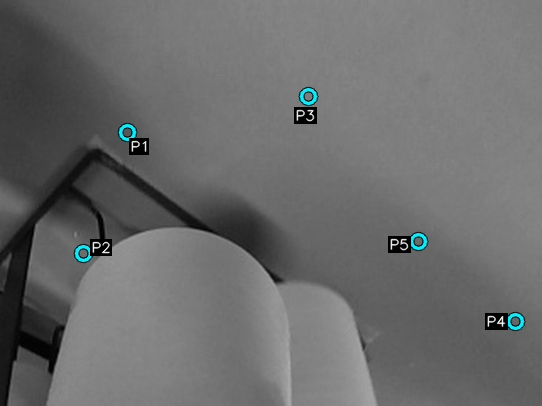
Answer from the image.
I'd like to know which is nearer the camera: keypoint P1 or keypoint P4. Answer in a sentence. Checking keypoint P1 against keypoint P4, the one with less depth is keypoint P1.
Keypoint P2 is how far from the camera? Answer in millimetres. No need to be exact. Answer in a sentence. Looking through the camera, keypoint P2 is about 379 mm away.
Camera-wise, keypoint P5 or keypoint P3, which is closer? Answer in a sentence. Measured from the camera, the closer of keypoint P5 and keypoint P3 is keypoint P3.
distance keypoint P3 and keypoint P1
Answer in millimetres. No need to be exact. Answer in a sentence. Measured in 3D, the distance from keypoint P3 to keypoint P1 is 100 mm.
